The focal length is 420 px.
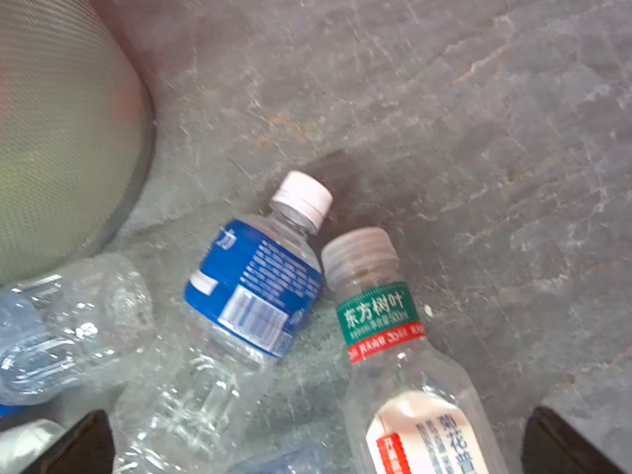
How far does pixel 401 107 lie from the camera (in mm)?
292

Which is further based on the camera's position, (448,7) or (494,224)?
(448,7)

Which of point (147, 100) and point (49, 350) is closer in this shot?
point (49, 350)

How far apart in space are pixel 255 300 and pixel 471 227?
143mm

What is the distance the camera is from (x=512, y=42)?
294mm

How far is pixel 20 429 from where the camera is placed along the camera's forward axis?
0.23 meters

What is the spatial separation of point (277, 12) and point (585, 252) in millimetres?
271

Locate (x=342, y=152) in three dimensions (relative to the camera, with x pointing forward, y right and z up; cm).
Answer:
(28.9, 1.8, 5.6)

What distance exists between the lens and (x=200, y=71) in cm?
32.1

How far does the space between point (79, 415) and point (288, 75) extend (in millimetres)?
251

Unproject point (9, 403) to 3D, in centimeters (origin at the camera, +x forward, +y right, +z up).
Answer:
(23.2, -16.3, -8.2)

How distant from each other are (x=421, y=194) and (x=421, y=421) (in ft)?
0.44

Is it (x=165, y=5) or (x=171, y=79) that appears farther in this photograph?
(x=165, y=5)

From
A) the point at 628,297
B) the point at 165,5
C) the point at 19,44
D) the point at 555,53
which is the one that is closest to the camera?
the point at 19,44

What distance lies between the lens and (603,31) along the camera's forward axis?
0.29 metres

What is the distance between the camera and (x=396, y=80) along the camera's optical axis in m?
0.30

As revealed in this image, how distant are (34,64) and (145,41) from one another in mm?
153

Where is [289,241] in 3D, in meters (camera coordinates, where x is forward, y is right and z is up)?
(0.221, -0.014, -0.001)

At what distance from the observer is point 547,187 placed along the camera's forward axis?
26.5 cm

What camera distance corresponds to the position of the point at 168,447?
212mm

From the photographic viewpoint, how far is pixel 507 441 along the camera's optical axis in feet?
0.77

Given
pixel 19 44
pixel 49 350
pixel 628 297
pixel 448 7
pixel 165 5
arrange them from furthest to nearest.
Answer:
pixel 165 5 > pixel 448 7 > pixel 628 297 > pixel 49 350 > pixel 19 44

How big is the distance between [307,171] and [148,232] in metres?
0.12
